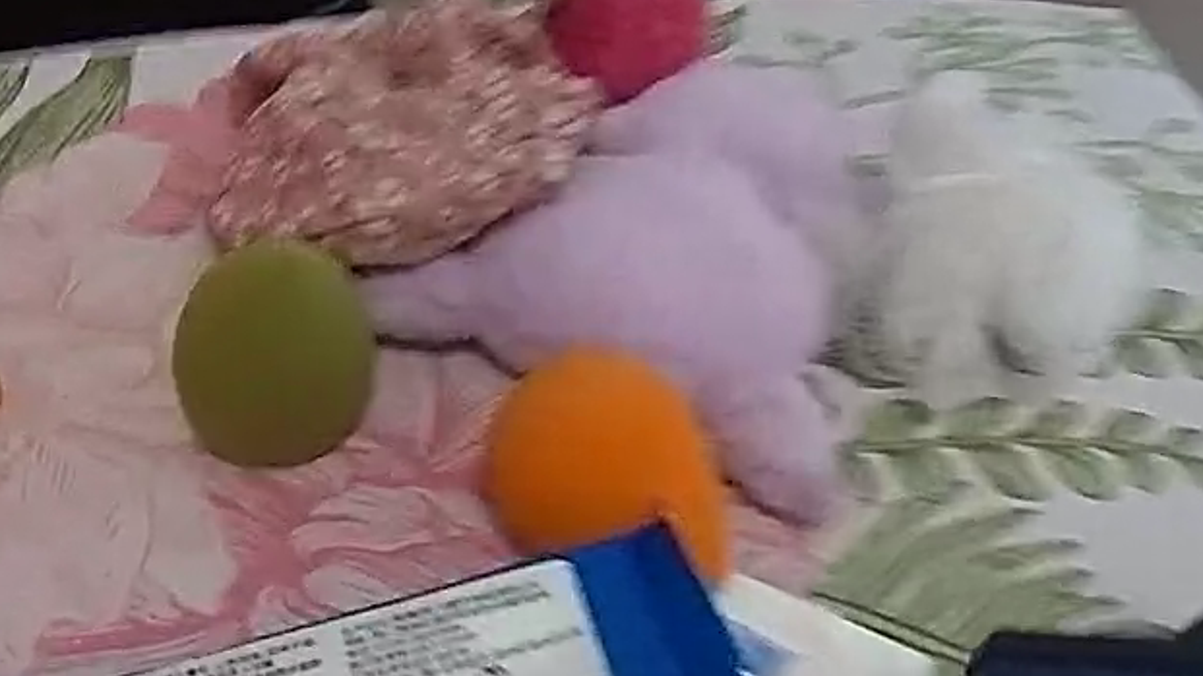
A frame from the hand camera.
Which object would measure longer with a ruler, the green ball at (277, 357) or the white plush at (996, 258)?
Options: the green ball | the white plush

the white plush

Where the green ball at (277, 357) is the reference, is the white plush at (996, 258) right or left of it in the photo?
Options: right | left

right

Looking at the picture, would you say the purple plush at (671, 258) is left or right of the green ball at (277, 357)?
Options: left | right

right

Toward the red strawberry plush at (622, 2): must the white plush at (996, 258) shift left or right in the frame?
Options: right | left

left

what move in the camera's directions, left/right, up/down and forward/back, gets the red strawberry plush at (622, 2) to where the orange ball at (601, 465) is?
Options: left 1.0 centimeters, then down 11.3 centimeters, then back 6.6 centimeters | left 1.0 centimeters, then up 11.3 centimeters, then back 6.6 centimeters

left 1.0 centimeters, then down 11.3 centimeters, then back 6.6 centimeters

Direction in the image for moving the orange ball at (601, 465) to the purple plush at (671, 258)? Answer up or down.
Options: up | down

up

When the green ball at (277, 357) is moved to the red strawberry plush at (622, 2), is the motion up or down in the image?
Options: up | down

up

